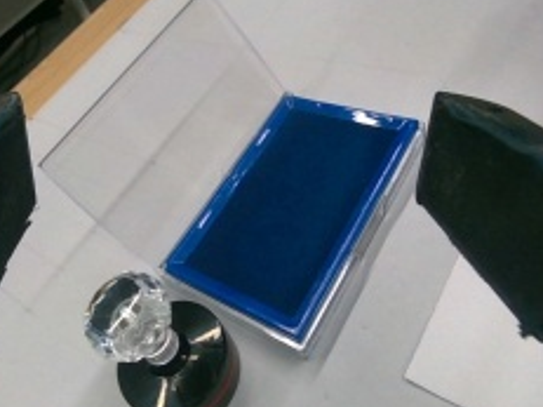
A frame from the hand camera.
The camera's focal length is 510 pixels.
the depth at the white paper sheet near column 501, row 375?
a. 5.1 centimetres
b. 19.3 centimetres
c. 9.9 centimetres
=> b. 19.3 centimetres
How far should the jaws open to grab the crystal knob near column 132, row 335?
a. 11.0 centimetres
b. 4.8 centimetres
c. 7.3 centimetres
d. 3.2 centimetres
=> d. 3.2 centimetres
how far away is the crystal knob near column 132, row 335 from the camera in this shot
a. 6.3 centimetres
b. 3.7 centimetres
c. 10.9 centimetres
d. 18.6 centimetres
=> d. 18.6 centimetres
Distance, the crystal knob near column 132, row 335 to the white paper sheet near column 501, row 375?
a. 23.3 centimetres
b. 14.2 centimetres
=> b. 14.2 centimetres
